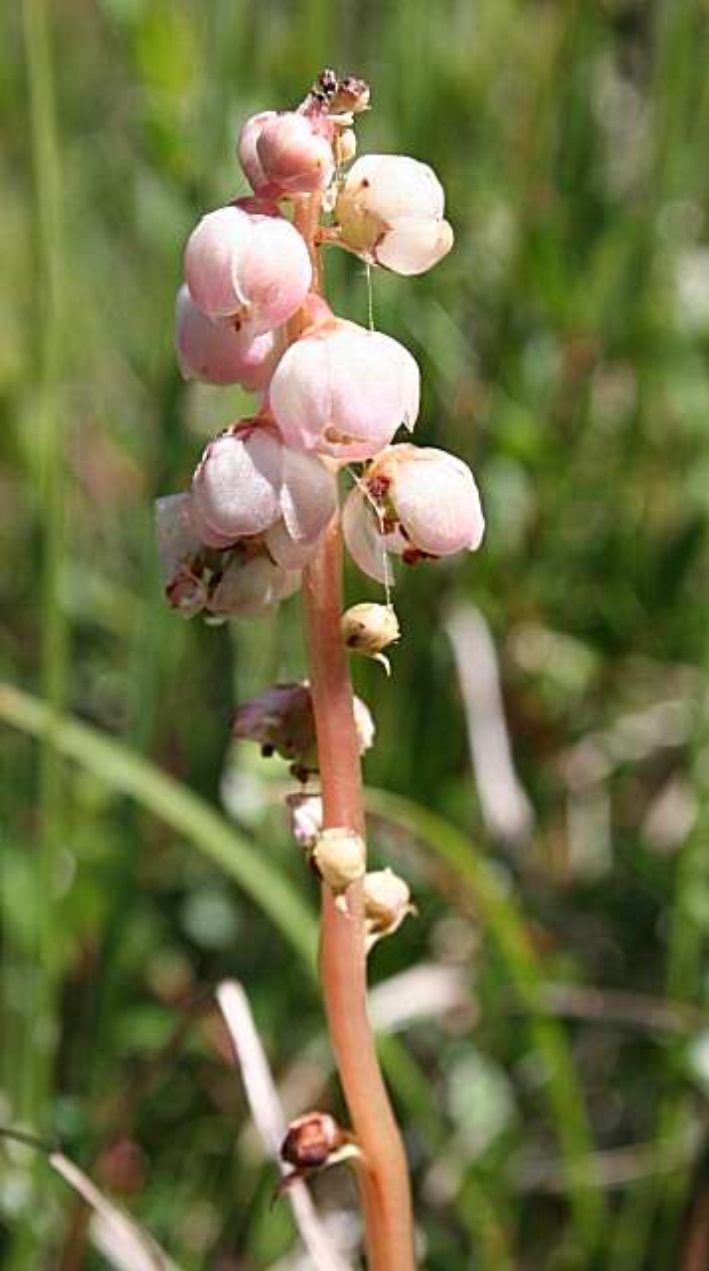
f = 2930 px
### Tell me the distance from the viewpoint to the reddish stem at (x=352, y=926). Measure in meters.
0.135

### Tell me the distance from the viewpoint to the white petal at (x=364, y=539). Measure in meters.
0.131

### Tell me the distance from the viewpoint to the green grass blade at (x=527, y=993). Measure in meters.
0.191

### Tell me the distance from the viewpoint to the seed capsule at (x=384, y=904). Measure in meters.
0.139

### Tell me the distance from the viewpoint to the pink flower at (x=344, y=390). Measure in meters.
0.125

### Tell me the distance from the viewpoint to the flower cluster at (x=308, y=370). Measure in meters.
0.126

